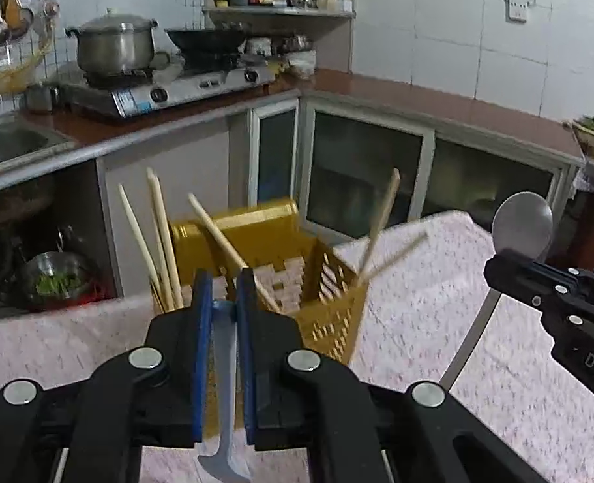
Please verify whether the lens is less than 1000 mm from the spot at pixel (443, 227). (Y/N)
Y.
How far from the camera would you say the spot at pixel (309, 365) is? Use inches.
3.1 in.
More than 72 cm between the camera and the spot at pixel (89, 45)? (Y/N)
Y.
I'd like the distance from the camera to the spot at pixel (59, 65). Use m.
1.138 m.
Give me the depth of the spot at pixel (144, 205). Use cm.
111.2 cm.
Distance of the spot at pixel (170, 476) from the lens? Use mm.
267 mm.
